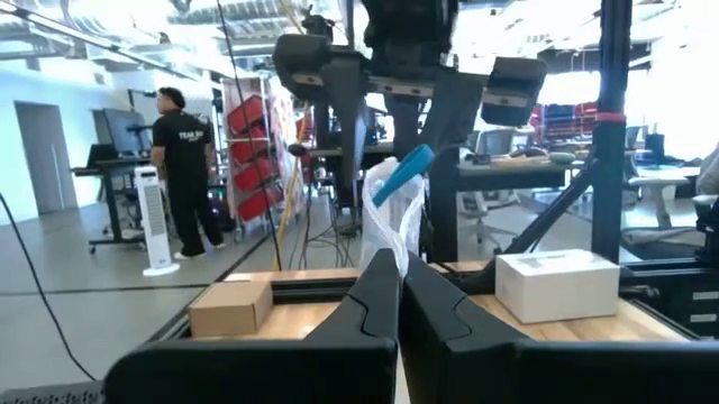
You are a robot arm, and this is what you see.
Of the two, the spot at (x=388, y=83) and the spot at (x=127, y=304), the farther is the spot at (x=127, y=304).
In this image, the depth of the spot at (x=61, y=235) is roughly 4.63 metres.
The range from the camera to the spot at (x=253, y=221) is 3.89 metres.
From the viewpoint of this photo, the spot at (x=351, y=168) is 0.24 metres away.
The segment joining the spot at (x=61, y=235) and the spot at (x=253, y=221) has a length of 2.81 metres.
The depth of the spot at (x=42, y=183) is 4.61 metres.
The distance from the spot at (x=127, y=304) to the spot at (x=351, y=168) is 2.89 metres.
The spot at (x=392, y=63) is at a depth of 0.25 metres.
